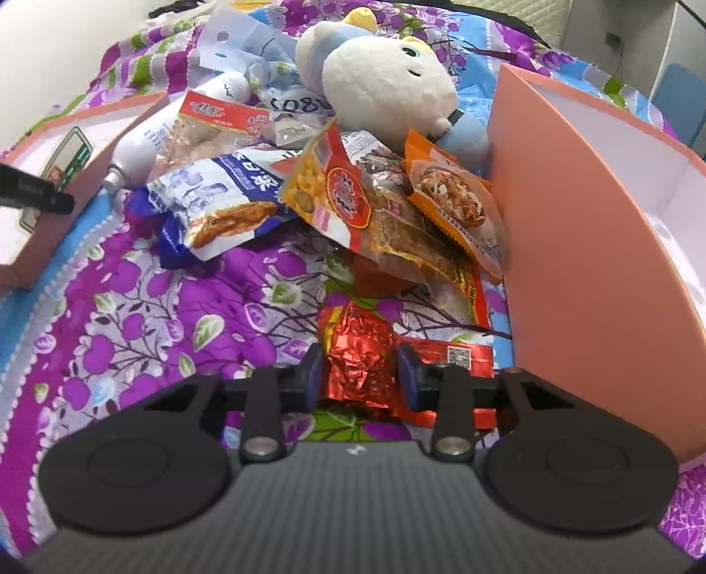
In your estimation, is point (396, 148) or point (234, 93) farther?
point (234, 93)

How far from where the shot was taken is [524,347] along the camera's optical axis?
6.53 inches

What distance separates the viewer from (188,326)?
17.0 cm

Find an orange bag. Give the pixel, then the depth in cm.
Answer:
(454, 198), 18.6 cm

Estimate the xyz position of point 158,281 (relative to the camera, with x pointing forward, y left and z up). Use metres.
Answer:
(0.194, 0.136, -0.005)

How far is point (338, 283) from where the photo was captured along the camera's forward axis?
0.21 m

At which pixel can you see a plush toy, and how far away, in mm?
(384, 84), 237 mm

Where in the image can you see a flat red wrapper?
(459, 355)

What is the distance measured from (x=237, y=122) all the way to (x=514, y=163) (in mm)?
285

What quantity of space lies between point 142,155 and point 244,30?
0.27 m

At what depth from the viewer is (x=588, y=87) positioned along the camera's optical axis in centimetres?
44.6

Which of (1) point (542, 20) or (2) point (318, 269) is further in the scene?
(1) point (542, 20)

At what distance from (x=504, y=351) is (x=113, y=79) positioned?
92.2 centimetres

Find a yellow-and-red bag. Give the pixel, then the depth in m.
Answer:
(339, 194), 0.175 m

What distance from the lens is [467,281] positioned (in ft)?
0.67

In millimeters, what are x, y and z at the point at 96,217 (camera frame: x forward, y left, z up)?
(237, 251, 53)

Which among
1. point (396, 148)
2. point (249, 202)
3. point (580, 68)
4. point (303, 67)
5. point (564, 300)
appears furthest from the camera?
point (580, 68)

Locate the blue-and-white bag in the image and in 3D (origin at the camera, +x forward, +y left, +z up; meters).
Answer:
[220,198], at (0.203, 0.093, 0.050)

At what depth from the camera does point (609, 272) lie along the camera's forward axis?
98mm

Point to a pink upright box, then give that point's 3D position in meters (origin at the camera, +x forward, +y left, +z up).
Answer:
(587, 247), at (0.116, -0.099, 0.011)

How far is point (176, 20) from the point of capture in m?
0.72

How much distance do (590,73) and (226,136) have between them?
69.3cm

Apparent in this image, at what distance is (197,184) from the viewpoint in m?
0.21
